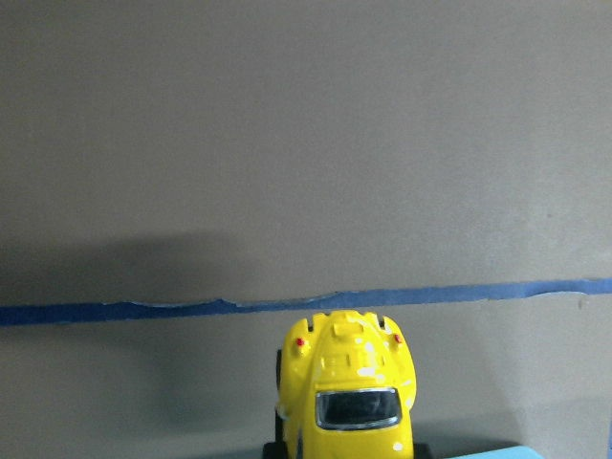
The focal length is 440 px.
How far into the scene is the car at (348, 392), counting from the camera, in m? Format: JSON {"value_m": 0.125}
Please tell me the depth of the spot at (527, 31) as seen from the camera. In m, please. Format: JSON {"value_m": 0.243}
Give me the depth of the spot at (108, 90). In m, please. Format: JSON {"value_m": 0.211}
